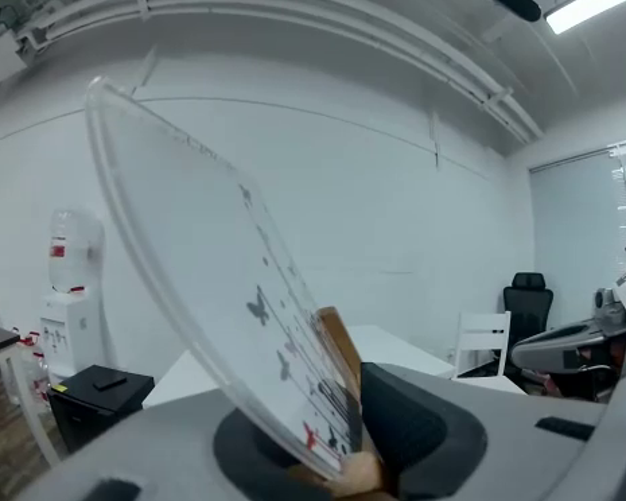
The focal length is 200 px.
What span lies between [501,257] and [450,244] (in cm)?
91.2

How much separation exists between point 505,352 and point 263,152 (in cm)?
204.0

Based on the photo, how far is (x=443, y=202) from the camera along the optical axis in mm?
1536

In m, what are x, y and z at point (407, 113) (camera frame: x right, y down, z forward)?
(0.813, -1.273, 1.554)

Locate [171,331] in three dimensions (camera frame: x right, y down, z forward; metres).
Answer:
(-0.858, 0.465, 1.064)

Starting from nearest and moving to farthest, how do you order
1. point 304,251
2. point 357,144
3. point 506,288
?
point 304,251, point 357,144, point 506,288

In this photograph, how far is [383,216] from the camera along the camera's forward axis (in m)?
1.40

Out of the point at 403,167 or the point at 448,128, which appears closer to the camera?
the point at 403,167

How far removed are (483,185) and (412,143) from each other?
1.02 meters

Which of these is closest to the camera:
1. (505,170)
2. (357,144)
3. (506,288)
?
(357,144)

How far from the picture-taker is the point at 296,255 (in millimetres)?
1251

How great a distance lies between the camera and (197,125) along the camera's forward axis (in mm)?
1180

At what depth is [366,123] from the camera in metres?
1.44

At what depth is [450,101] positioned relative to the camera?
172.2 centimetres

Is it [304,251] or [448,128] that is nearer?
[304,251]

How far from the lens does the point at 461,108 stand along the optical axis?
1.75 m

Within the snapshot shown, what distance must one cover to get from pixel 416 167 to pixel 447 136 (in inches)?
26.44

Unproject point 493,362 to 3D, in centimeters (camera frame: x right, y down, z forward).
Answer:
(201.5, 127.3, 155.7)

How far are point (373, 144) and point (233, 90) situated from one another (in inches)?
43.23

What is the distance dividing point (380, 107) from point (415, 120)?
373 millimetres

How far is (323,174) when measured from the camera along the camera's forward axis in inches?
52.28

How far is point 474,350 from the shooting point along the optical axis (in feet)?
5.02

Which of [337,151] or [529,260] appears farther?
[529,260]
